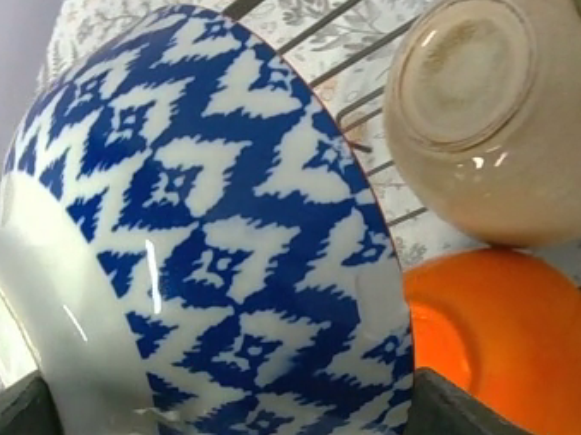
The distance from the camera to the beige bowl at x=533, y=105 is 26.9 centimeters.
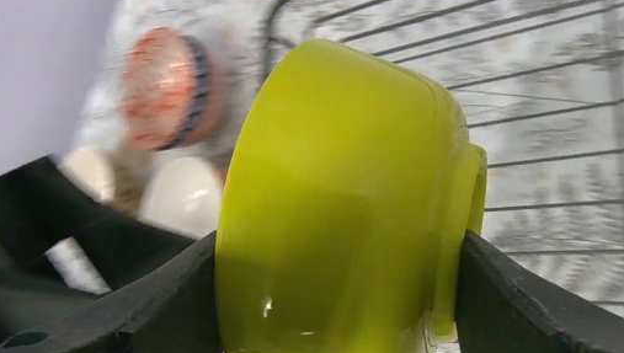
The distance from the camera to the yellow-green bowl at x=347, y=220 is 11.7 centimeters.
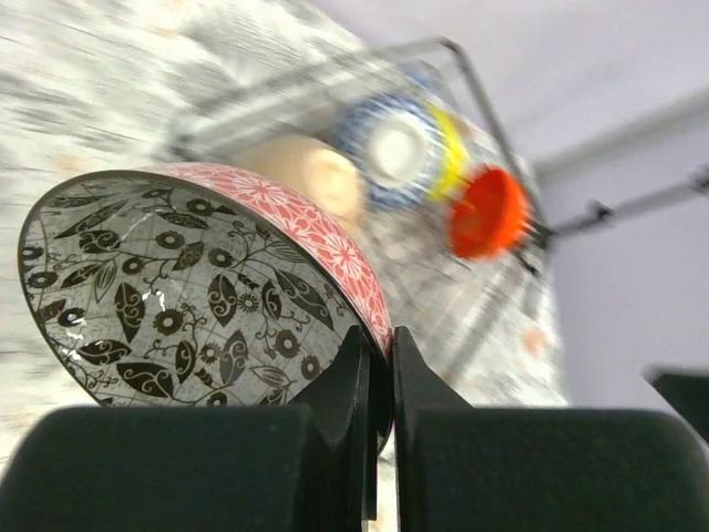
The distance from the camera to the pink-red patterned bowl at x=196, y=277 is 18.0 centimeters.
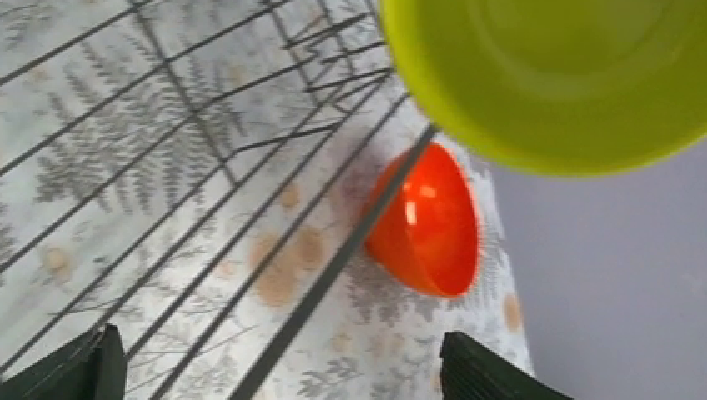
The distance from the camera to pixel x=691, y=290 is 74.1 centimeters.
